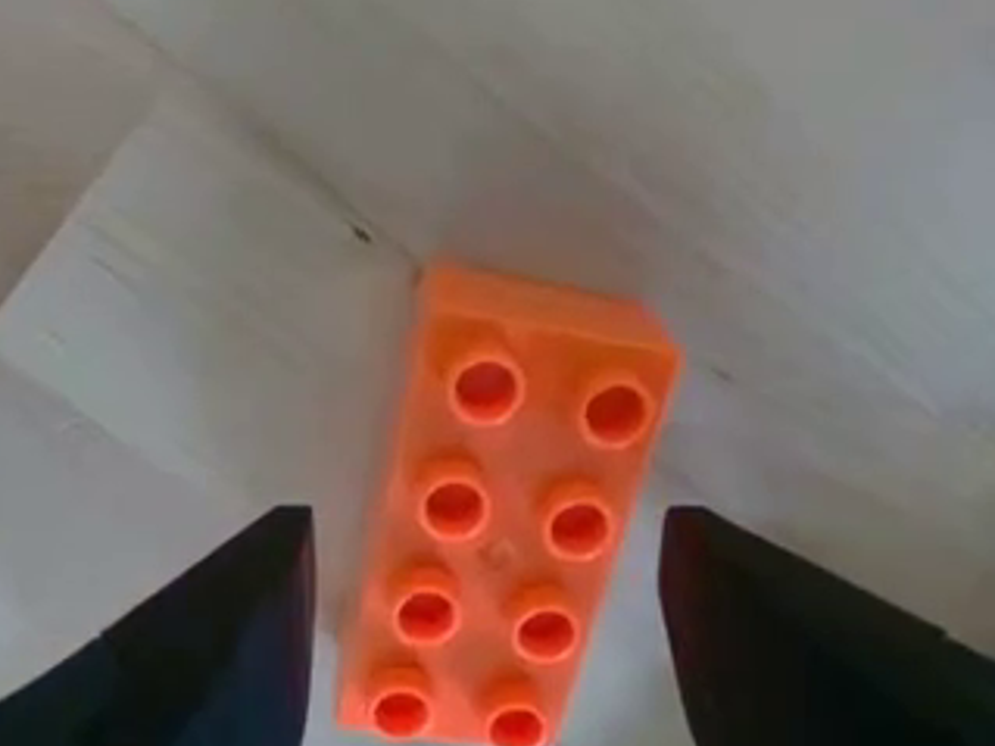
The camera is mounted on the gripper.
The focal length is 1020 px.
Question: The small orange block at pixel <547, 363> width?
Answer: 0.032 meters

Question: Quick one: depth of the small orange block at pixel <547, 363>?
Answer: 0.127 meters

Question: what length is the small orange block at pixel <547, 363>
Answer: 0.067 meters

